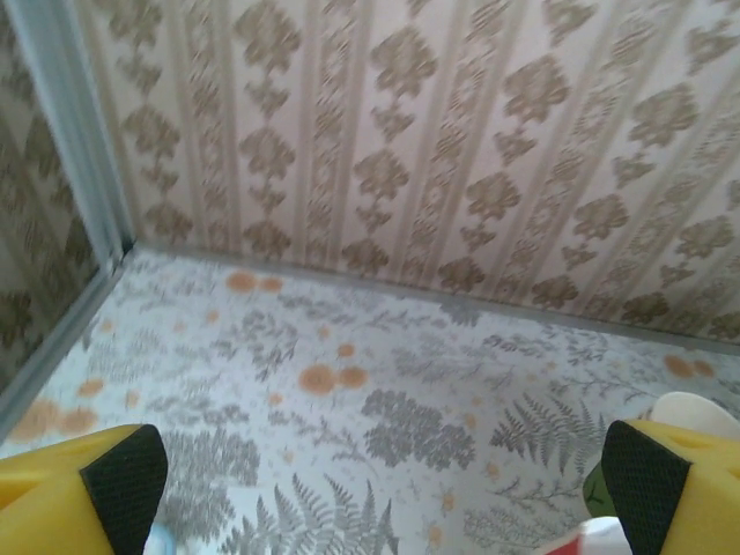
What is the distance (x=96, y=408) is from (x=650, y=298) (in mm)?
723

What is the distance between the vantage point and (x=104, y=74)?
50.0 centimetres

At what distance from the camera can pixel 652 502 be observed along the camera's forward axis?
7.9 centimetres

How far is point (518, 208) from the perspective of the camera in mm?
572

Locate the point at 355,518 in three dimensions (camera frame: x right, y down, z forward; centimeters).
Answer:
(-1.7, 22.5, 41.9)

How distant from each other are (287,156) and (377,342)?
25.6 cm

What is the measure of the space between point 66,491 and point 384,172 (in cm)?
51.6

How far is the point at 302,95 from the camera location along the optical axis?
1.631ft

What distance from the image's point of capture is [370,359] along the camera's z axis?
0.552 m

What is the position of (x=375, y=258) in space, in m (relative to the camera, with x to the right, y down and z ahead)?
(0.002, -0.028, 0.649)

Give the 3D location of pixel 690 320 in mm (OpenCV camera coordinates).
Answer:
(481, 65, 676)

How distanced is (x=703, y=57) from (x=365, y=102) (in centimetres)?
33.7

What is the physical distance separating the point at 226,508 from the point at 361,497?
12.5cm

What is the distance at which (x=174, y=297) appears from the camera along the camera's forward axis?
1.870ft

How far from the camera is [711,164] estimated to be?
508mm

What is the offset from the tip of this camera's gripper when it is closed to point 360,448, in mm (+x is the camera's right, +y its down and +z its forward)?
(-16, 143, 375)

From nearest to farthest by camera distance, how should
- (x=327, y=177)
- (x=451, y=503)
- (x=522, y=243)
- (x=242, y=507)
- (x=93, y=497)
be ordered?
1. (x=93, y=497)
2. (x=242, y=507)
3. (x=451, y=503)
4. (x=327, y=177)
5. (x=522, y=243)

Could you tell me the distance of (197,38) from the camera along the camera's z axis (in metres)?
0.466

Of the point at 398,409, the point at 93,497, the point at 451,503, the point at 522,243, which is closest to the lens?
the point at 93,497

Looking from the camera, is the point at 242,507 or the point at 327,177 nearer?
the point at 242,507

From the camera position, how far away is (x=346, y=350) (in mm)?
555

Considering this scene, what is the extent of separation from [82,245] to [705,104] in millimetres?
763

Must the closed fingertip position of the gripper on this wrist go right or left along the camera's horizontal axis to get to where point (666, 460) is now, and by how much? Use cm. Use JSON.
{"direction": "right", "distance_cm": 4.7}

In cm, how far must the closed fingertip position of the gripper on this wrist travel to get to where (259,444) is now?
40.2

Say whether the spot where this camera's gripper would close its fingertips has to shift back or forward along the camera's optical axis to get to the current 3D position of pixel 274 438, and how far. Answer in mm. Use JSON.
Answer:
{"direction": "forward", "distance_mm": 367}

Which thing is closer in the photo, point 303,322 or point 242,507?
point 242,507

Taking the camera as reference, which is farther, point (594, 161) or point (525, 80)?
point (594, 161)
